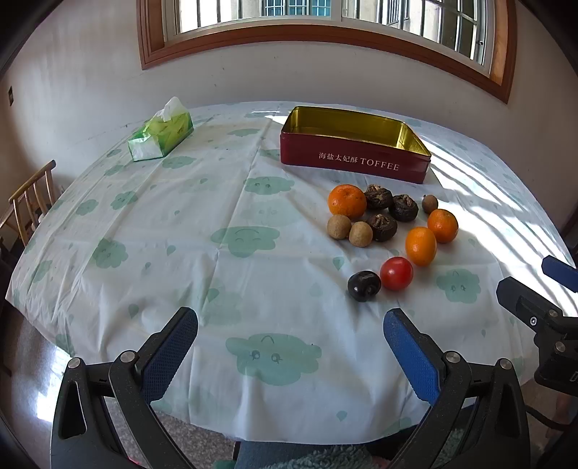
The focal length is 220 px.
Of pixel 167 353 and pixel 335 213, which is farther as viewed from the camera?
pixel 335 213

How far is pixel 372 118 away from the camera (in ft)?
1.252

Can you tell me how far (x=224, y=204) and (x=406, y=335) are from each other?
0.238 meters

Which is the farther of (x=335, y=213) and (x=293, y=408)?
(x=335, y=213)

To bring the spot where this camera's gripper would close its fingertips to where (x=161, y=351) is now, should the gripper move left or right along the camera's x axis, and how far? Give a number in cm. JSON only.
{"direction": "left", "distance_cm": 5.1}

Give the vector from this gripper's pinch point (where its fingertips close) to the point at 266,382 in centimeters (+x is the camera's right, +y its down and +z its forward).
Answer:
(-1.7, 6.4, 0.5)

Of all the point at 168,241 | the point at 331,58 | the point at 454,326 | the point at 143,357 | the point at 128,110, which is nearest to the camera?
the point at 143,357

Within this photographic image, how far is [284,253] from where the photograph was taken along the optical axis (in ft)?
0.696

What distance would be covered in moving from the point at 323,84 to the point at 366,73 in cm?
16.1

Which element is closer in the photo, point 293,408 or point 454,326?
point 293,408

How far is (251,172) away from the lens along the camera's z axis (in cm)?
30.8

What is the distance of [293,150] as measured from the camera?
303 millimetres

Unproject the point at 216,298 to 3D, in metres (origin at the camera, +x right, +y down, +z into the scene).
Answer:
(-0.064, 0.047, 0.179)

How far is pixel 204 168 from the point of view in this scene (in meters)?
0.322

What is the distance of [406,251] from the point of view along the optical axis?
0.200 metres

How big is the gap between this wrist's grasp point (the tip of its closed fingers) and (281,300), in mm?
51

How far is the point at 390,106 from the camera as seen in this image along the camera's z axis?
0.640 m

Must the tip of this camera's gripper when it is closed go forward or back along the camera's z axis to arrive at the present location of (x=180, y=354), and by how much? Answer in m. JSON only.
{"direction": "back", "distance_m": 0.047}

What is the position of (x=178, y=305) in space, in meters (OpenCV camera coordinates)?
(-0.098, 0.054, 0.173)

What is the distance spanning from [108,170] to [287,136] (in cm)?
41.8

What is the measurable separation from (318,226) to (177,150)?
339mm

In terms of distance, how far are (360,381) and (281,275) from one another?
112 millimetres

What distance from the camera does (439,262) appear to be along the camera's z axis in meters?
0.203

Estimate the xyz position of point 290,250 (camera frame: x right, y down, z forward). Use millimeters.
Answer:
(0, 7, 214)

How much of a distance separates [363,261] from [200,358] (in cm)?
16.8

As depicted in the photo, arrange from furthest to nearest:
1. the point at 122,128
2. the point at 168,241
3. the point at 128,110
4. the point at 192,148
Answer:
the point at 122,128 > the point at 128,110 > the point at 192,148 > the point at 168,241

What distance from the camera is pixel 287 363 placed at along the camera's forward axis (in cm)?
14.5
